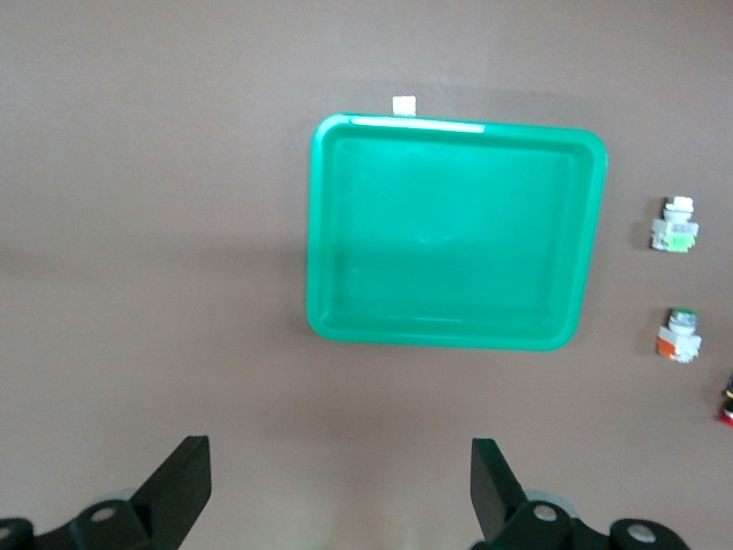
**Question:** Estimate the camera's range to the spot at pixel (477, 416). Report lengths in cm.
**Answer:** That's 60.5 cm.

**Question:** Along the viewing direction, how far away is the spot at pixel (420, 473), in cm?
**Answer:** The spot at pixel (420, 473) sits about 62.6 cm away.

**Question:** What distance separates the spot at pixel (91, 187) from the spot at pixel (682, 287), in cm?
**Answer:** About 74.1 cm apart.

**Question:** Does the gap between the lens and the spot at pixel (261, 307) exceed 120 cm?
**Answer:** No

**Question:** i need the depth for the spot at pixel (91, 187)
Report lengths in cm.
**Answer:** Roughly 52.0 cm.

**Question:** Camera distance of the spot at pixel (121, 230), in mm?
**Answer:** Close to 534 mm.

